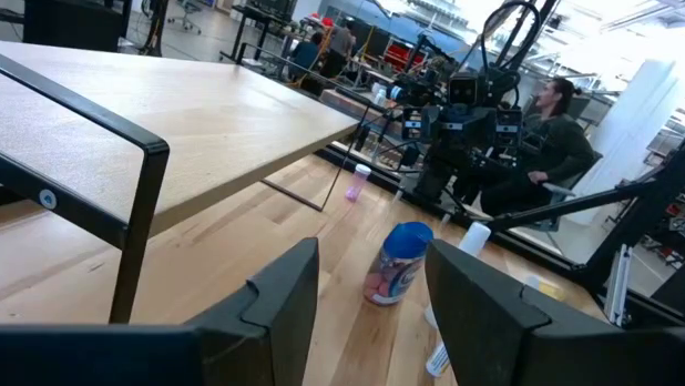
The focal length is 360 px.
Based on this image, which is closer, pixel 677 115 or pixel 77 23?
pixel 77 23

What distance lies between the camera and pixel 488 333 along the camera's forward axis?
0.233 feet

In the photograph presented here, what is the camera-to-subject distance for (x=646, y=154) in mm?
3422

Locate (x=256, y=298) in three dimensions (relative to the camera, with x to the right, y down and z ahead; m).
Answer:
(-0.016, 0.020, 0.067)

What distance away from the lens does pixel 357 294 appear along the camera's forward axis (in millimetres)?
399

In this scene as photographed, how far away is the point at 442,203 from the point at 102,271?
0.61m

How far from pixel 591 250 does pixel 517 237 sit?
154 mm

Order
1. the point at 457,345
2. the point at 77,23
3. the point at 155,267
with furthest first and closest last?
the point at 77,23
the point at 155,267
the point at 457,345

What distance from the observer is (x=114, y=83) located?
25.0cm

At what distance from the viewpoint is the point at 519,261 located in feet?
2.29

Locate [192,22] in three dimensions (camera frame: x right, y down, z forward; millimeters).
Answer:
(-2117, -2400, 5046)

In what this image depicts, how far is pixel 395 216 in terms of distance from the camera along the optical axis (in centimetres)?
65.2

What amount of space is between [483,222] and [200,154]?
65.3 centimetres

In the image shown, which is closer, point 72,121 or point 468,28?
point 72,121

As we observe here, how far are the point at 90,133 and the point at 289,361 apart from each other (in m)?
0.17

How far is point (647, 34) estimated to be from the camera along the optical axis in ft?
11.23

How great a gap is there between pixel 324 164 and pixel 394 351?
0.47m

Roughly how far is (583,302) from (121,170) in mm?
748

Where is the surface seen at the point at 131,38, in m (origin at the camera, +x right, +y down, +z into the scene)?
(-2.317, -1.698, 3.925)

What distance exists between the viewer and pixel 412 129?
60.3 centimetres

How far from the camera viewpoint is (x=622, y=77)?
3.56 metres

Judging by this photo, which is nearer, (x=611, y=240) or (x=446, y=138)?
(x=446, y=138)

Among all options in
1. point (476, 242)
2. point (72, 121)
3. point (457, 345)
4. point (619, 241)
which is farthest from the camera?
point (619, 241)
